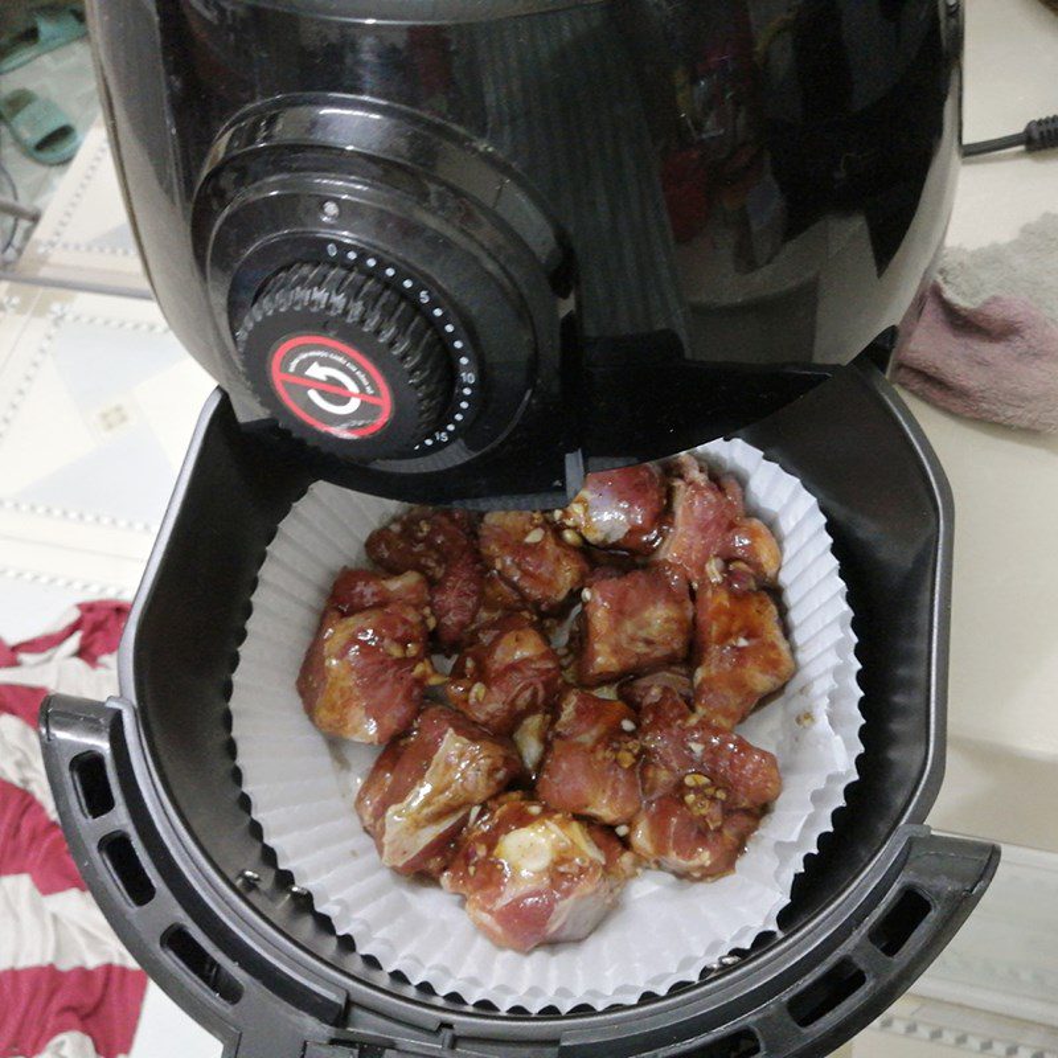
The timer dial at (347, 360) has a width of 5.3 cm.
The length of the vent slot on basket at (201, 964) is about 2.7 cm.
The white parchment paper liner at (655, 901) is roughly 18.9 cm across.
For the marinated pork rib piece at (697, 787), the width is 4.2 cm.
